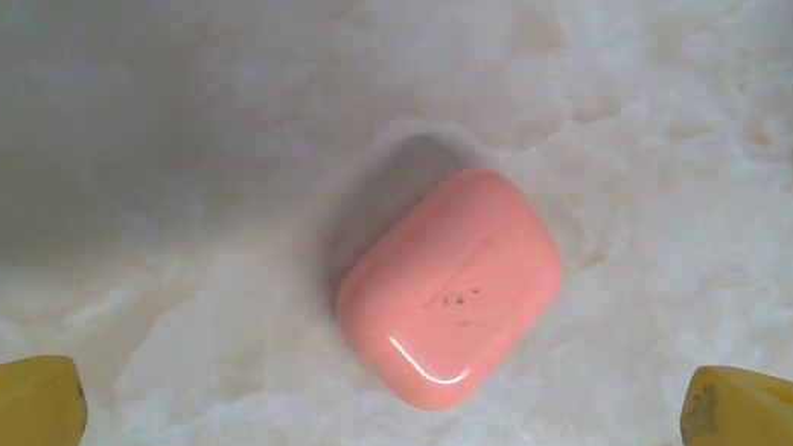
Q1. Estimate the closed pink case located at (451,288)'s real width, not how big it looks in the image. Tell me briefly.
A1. The closed pink case located at (451,288): about 58mm.

